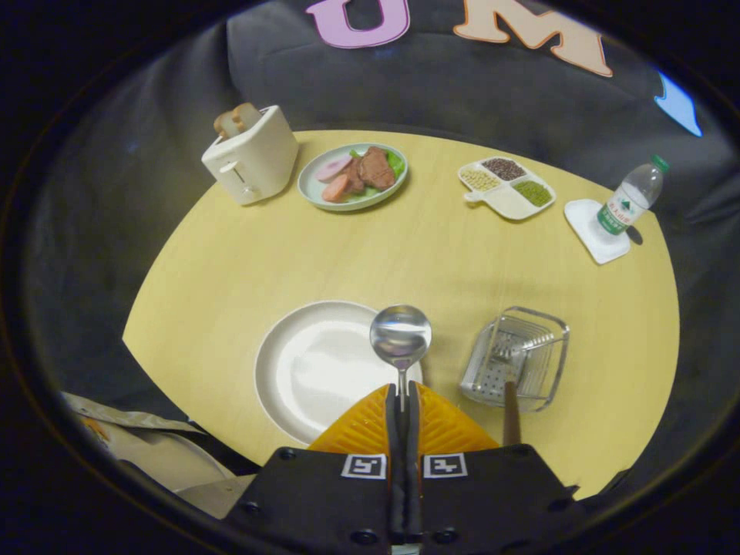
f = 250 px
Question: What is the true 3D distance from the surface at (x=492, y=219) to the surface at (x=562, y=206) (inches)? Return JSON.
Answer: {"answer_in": 7}

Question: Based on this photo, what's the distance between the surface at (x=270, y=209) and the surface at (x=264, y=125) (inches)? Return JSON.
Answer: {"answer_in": 8}

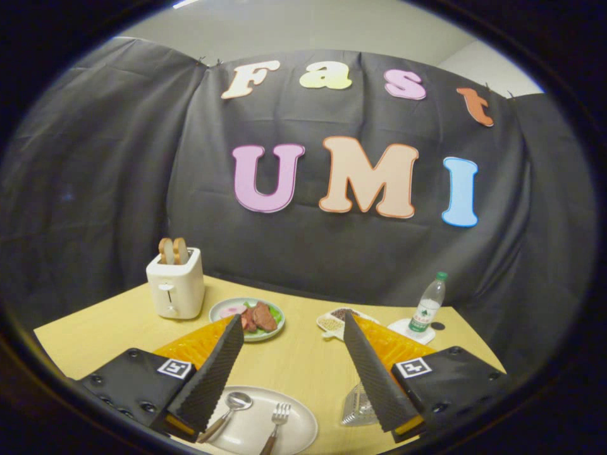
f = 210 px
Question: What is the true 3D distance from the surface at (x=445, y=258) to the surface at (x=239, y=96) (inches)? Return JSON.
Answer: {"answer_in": 49}

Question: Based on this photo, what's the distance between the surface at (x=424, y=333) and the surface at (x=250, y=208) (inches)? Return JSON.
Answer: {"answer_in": 32}

